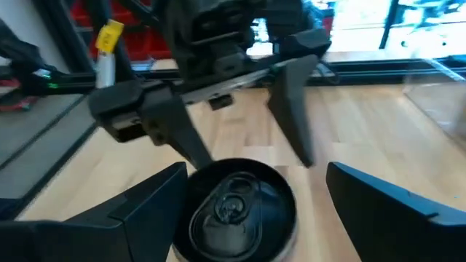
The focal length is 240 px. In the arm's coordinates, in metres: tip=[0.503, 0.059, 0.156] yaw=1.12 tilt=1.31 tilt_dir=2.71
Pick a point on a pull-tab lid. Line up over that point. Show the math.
Pull-tab lid: at (234, 209)
Spot straight below the gripper: below the picture
Gap right in the picture ≈ -0.014 m
Gap up in the picture ≈ 0.004 m
Picture right, in the arm's axes = (cos(yaw), sin(yaw)) = (cos(1.12), sin(1.12)) = (0.436, 0.900)
Picture up, in the arm's axes = (-sin(yaw), cos(yaw)) = (-0.900, 0.436)
Move = gap right * picture right + gap up * picture up = -0.014 * (0.436, 0.900) + 0.004 * (-0.900, 0.436) = (-0.010, -0.011) m
Target = tip + move = (0.503, 0.059) + (-0.010, -0.011) = (0.493, 0.048) m
Length of the move = sqrt((-0.010)^2 + (-0.011)^2) = 0.015 m
Lined up already (within 0.02 m)? 0.015 < 0.02, so yes
